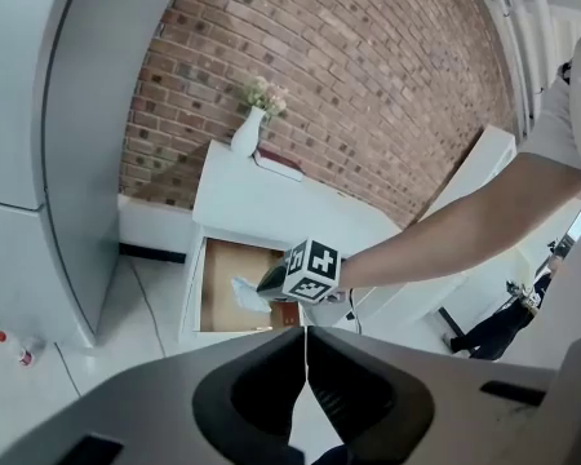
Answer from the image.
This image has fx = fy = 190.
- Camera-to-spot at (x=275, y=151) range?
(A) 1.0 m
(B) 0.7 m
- (A)
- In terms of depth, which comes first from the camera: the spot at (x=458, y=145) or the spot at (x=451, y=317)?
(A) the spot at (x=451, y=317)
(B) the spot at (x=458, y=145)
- (B)
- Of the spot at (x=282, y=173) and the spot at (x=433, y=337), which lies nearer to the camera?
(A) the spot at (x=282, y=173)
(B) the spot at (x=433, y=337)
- (A)
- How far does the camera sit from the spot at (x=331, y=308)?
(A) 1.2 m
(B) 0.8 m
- (A)
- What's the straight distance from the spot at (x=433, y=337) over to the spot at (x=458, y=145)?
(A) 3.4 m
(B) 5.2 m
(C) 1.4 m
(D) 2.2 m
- (D)
